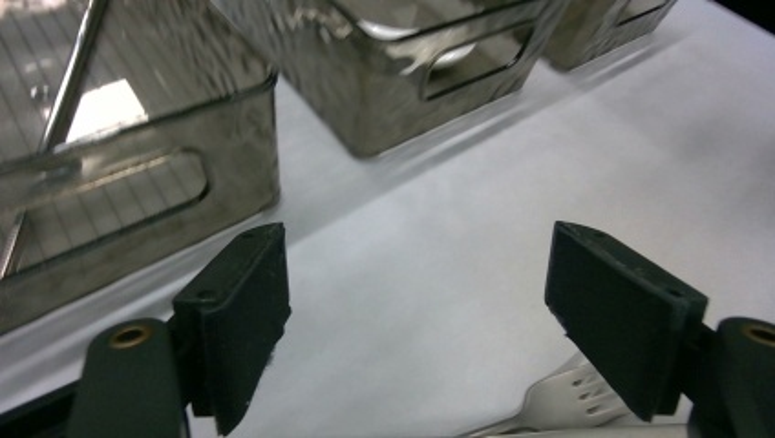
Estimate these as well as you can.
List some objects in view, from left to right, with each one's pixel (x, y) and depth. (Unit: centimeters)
1. metal utensil: [66, 101]; 21.4 cm
2. gray transparent plastic basket: [81, 216]; 18.0 cm
3. gray transparent plastic basket: [381, 75]; 17.9 cm
4. metal utensil: [576, 395]; 17.4 cm
5. gray transparent plastic basket: [587, 30]; 28.0 cm

